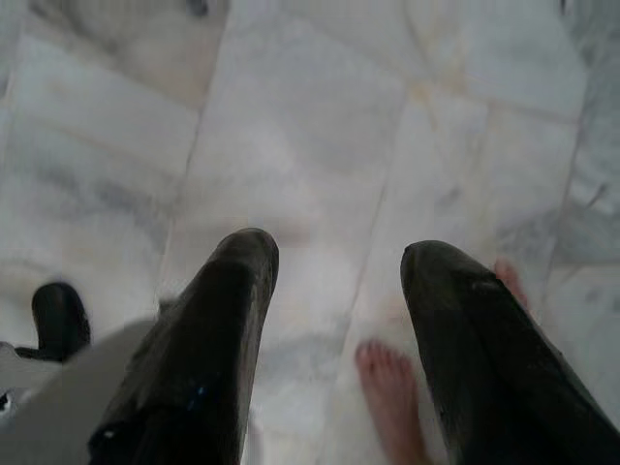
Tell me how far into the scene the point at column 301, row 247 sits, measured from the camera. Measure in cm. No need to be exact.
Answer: 65cm
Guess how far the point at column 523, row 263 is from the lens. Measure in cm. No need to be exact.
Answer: 68cm
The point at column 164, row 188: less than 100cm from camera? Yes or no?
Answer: yes
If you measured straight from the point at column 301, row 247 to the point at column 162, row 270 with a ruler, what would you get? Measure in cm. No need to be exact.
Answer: 23cm
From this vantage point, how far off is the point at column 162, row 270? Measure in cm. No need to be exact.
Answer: 64cm
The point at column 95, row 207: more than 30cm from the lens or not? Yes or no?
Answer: yes
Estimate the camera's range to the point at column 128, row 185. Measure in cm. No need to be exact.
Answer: 63cm
